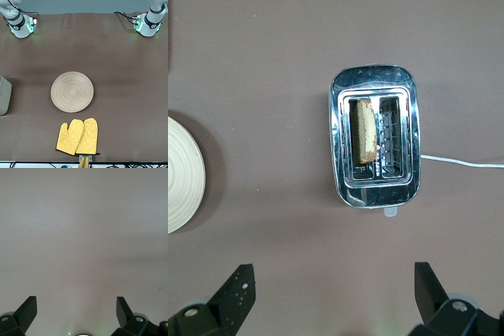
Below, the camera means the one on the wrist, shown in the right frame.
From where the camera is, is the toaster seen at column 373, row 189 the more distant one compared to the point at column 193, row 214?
no

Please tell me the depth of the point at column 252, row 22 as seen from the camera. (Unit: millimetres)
630 mm from the camera.

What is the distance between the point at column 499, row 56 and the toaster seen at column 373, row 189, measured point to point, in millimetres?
About 460 mm, straight-line.

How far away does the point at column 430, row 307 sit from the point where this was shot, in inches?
That's 4.6 in.

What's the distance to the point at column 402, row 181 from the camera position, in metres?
The camera is 0.475 m from the point at column 402, row 181.

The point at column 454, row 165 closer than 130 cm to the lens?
yes

